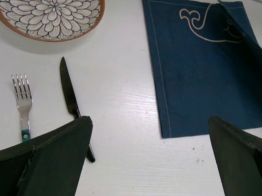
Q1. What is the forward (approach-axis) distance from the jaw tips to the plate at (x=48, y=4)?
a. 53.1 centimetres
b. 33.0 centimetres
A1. b

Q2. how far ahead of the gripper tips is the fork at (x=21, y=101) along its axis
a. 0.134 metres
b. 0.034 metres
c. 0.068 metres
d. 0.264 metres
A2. a

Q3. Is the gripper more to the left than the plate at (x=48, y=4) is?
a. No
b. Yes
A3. a

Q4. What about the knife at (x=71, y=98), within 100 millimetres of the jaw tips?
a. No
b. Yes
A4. a

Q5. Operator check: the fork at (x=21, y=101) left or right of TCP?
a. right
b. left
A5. b

